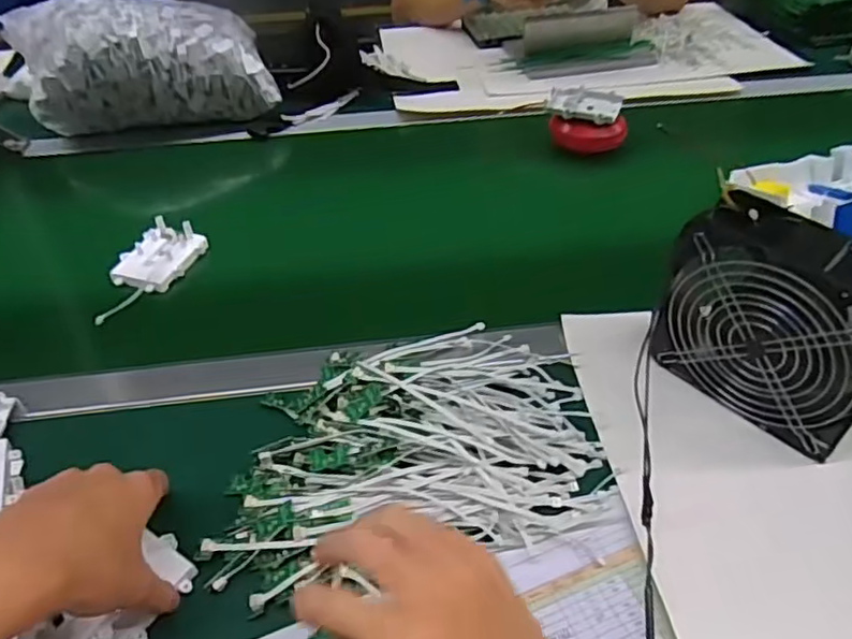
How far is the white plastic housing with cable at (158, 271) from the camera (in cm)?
66.5
